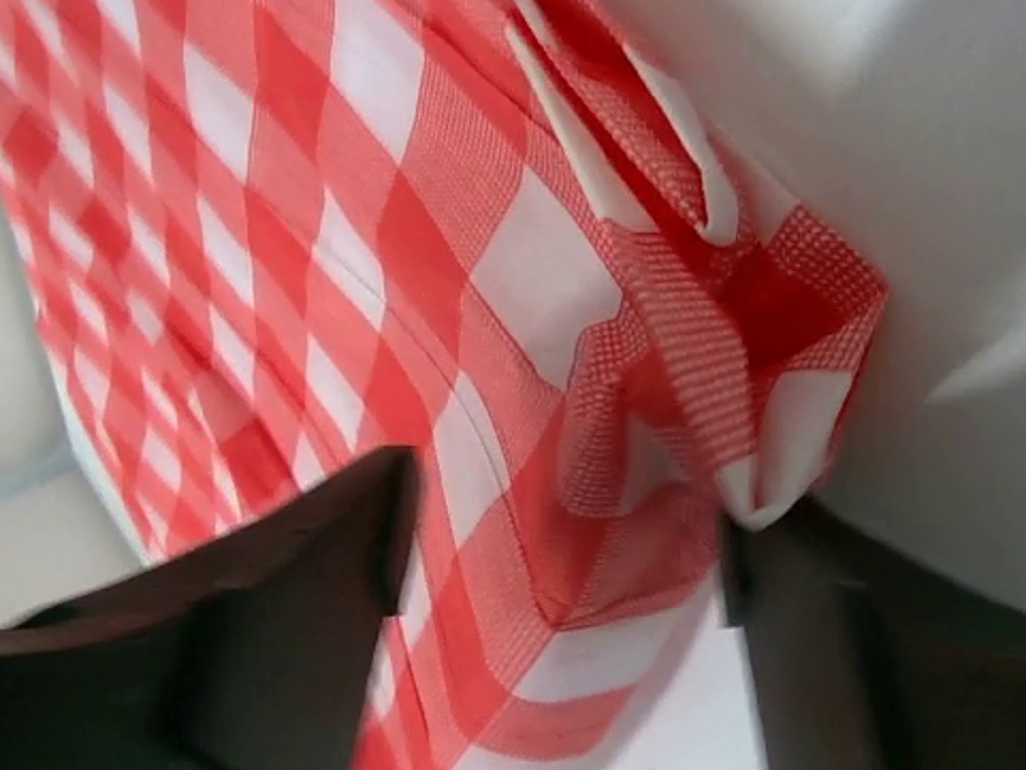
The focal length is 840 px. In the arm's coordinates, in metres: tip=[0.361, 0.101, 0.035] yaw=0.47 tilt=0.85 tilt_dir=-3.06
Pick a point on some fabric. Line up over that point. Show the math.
Fabric: pixel (348, 186)
Spot straight below the gripper: (583, 458)
Error right in the picture ≈ -0.097 m
Error up in the picture ≈ 0.021 m
Picture right, in the arm's axes = (cos(yaw), sin(yaw)) = (cos(0.47), sin(0.47)) = (0.892, 0.453)
Picture up, in the arm's axes = (-sin(yaw), cos(yaw)) = (-0.453, 0.892)
Move = error right * picture right + error up * picture up = -0.097 * (0.892, 0.453) + 0.021 * (-0.453, 0.892) = (-0.096, -0.025) m
Goal = tip + move = (0.361, 0.101) + (-0.096, -0.025) = (0.265, 0.076) m
Distance to move = sqrt((-0.096)^2 + (-0.025)^2) = 0.099 m
Lined up before moving (within 0.02 m)? 0.099 >= 0.02, so no
